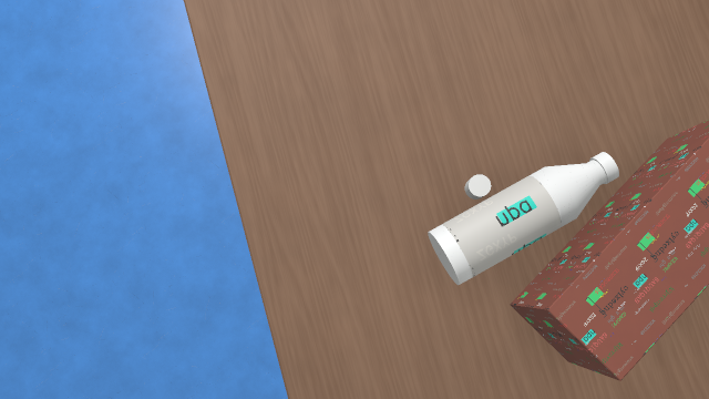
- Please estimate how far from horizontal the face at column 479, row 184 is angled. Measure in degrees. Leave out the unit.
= 0
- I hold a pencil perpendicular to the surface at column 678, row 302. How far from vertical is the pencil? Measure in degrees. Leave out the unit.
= 0
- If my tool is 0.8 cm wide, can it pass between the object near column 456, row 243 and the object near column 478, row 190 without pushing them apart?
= no
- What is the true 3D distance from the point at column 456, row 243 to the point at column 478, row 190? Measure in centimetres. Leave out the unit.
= 7.2
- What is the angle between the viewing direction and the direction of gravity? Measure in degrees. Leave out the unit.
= 7
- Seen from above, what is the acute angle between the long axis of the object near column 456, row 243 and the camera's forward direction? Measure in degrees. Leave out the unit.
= 59
